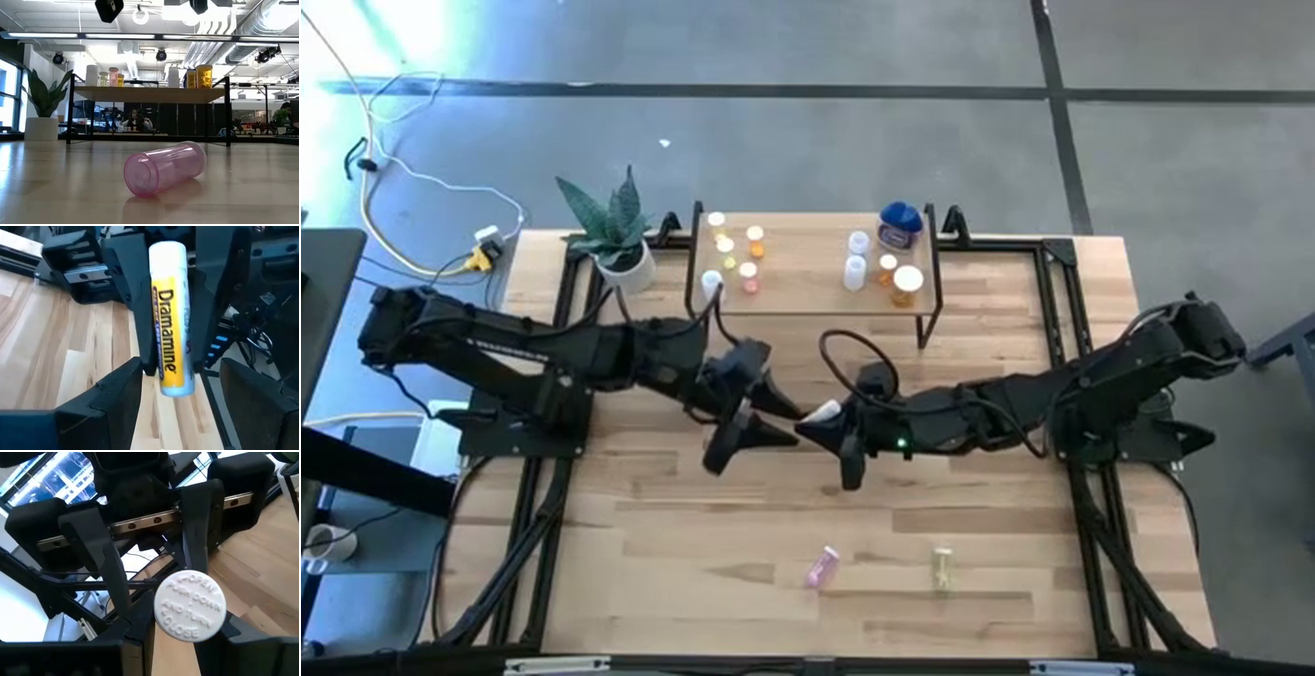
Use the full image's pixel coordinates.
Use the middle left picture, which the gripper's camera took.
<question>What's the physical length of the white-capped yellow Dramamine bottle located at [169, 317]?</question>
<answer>0.077 m</answer>
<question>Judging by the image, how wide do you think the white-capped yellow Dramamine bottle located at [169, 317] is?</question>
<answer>0.017 m</answer>
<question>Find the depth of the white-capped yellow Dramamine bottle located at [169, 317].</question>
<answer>0.107 m</answer>
